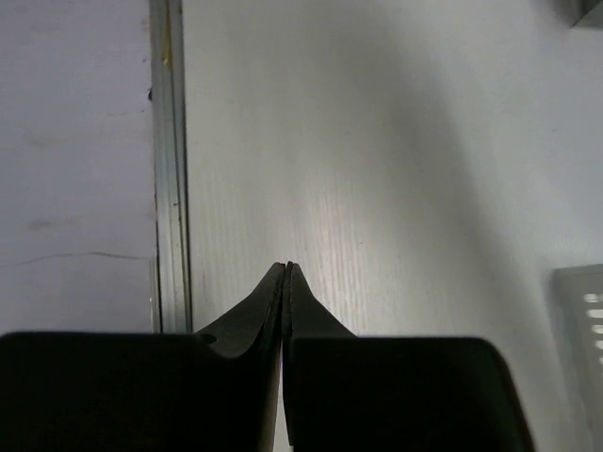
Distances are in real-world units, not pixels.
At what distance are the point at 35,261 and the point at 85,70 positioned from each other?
15.3 centimetres

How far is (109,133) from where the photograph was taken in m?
0.281

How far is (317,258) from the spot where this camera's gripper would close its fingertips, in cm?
14.1

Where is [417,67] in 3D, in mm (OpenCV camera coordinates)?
(108, -153, 340)

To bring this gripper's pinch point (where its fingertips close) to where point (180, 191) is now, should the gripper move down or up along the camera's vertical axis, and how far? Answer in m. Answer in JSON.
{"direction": "up", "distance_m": 0.047}

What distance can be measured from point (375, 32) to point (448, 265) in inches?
8.79

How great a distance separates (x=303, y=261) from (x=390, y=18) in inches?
9.77

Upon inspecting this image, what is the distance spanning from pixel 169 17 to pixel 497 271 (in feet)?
1.157

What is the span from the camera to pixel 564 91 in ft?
1.175

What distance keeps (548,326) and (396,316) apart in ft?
0.444

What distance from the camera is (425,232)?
30.8 centimetres

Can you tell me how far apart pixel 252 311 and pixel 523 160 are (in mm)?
335

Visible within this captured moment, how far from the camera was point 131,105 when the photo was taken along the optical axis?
28.8 centimetres

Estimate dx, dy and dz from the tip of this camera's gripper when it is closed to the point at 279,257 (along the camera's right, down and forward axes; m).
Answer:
(-0.011, 0.003, 0.136)

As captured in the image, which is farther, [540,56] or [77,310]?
[540,56]

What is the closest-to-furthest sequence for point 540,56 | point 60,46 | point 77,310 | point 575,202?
point 77,310
point 60,46
point 575,202
point 540,56

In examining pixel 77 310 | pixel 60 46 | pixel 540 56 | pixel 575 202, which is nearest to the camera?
pixel 77 310

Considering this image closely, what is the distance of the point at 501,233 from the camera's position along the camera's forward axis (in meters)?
0.318

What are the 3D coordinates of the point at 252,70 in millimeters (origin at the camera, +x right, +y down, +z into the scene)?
(-43, -138, 314)

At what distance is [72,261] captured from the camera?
0.851 feet

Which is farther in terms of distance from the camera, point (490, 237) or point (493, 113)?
point (493, 113)

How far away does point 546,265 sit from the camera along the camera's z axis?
31.7 centimetres

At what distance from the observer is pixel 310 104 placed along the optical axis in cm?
31.6

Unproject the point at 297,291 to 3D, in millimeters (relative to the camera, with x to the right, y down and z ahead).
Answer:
(-1, 18, 113)

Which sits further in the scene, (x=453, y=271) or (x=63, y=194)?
(x=453, y=271)

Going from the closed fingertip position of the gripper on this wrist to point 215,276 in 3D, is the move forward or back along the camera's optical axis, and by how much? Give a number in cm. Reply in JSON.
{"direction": "forward", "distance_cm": 12.6}

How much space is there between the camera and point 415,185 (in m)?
0.315
